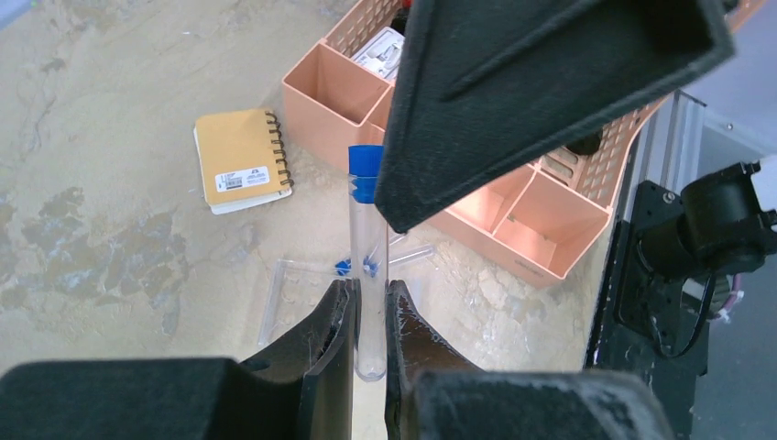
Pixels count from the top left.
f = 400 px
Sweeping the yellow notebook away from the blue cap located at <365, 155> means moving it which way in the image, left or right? Left
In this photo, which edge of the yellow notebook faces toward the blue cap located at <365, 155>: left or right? Right
